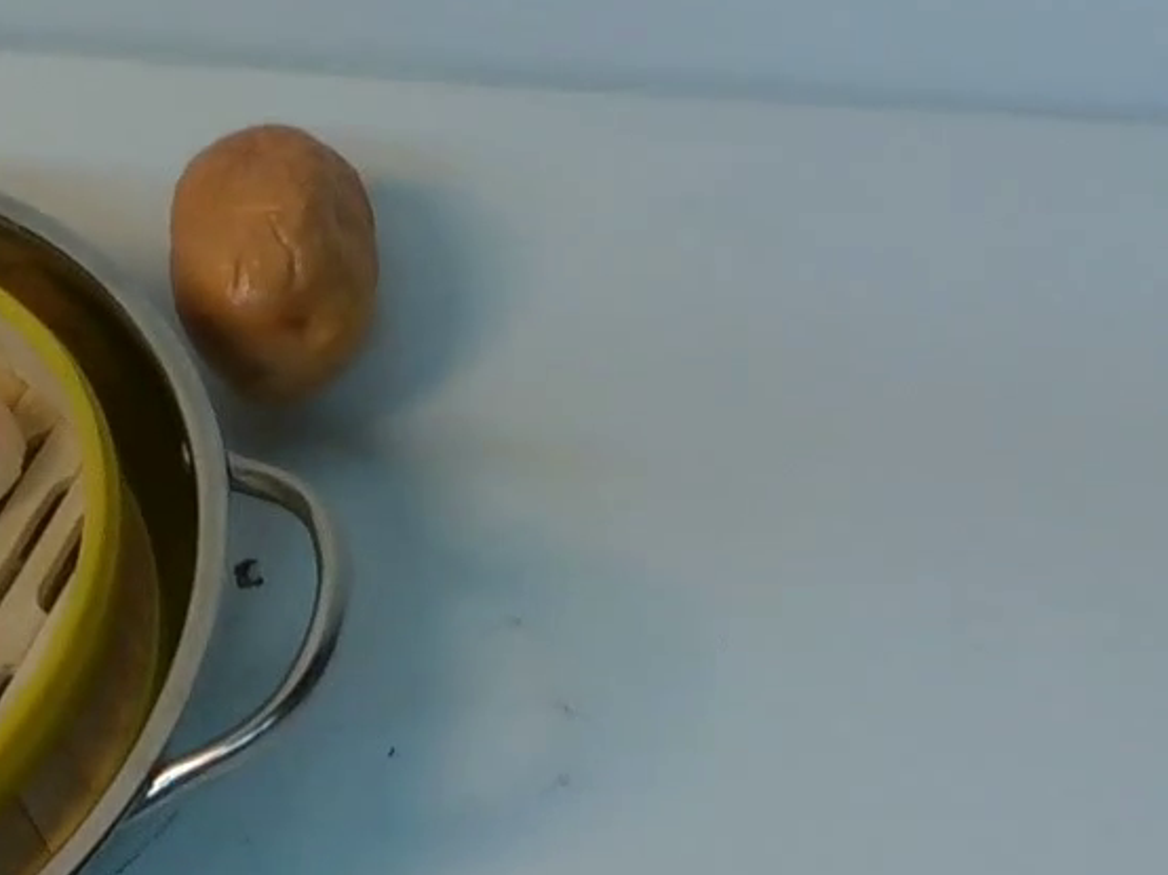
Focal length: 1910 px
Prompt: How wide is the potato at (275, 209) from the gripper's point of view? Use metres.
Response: Around 0.059 metres, I'd say.

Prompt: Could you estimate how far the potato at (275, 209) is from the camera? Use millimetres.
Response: 544 millimetres from the camera.

